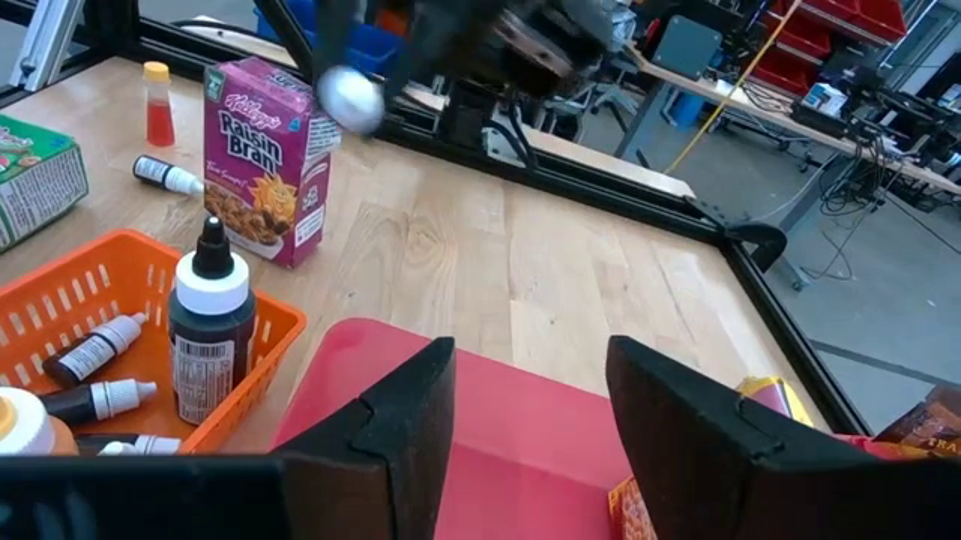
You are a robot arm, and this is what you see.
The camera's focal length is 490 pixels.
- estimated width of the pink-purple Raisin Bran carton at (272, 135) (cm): 8.0
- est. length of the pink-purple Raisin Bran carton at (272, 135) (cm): 12.8
